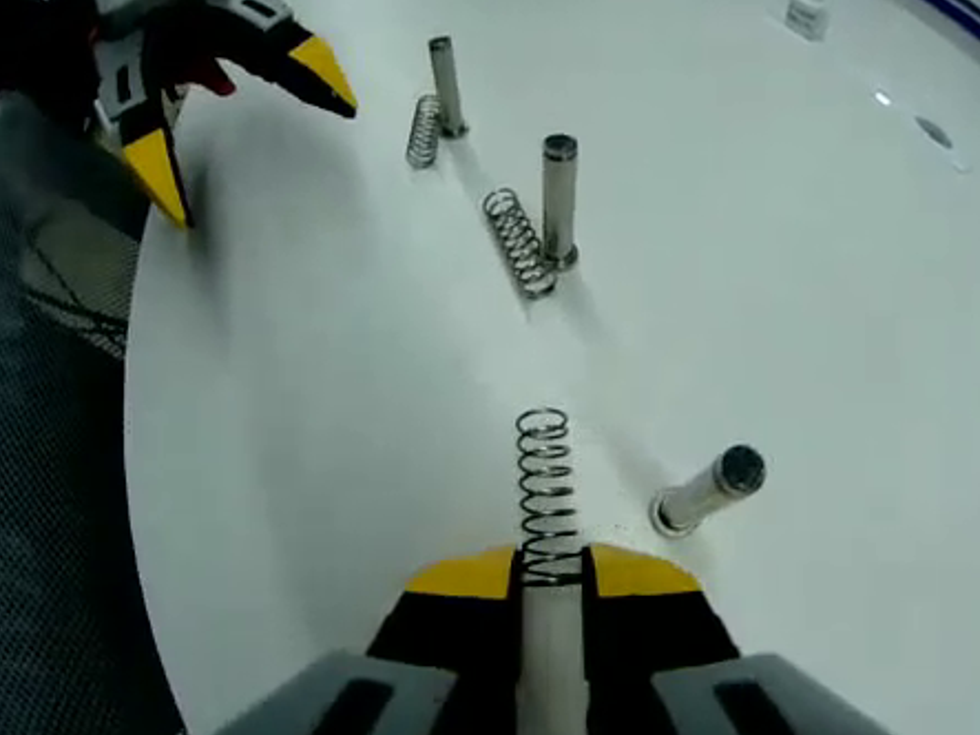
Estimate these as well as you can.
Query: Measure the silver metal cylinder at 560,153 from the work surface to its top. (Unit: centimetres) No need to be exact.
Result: 6
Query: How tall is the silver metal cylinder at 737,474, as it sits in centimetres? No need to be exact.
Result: 6
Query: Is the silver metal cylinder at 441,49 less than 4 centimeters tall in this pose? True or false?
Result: false
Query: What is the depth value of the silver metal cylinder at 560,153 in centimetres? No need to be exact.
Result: 14
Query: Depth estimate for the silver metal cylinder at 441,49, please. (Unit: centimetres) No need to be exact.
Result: 19
